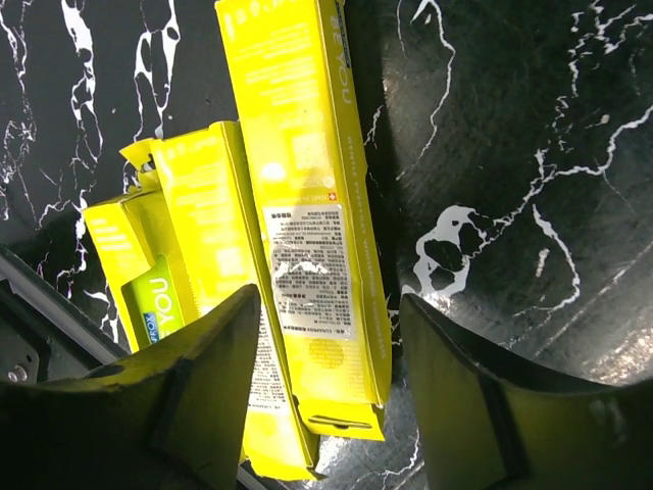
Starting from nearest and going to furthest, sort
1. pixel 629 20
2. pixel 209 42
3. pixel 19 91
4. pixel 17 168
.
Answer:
pixel 629 20, pixel 209 42, pixel 19 91, pixel 17 168

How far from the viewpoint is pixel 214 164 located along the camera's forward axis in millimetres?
156

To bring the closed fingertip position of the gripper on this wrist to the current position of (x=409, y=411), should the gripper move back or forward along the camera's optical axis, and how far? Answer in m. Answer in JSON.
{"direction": "forward", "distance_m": 0.042}

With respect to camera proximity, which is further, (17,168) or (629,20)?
(17,168)

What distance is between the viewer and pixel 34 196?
0.262m

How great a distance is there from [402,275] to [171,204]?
10.2 cm

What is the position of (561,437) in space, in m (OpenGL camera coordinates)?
(0.028, -0.023, -0.048)

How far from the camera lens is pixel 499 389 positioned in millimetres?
60

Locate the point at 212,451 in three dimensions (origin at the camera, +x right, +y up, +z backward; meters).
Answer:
(-0.028, -0.048, -0.093)

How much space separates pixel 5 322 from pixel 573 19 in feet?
1.288

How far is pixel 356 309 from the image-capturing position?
152 millimetres

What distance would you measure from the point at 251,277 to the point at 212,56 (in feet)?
0.334

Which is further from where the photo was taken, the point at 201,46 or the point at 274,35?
the point at 201,46

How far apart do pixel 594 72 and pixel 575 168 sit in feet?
0.099

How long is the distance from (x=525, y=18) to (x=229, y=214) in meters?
0.125

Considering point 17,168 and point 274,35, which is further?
point 17,168

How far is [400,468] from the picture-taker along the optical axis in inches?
8.00

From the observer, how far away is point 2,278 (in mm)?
309

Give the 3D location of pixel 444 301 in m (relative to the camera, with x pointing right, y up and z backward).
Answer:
(0.048, -0.022, -0.168)

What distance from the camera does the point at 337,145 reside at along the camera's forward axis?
0.135 metres

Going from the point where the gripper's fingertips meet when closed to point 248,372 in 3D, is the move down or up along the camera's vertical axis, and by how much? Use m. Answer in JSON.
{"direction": "down", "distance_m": 0.021}

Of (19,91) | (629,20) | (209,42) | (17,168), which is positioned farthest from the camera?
(17,168)

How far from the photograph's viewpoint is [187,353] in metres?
0.088

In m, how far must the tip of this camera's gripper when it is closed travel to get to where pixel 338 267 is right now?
0.013

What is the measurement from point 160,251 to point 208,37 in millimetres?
101

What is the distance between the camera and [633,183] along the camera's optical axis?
0.427 ft

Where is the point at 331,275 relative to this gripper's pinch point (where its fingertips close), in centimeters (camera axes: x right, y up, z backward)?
(0.2, 1.0, -0.3)
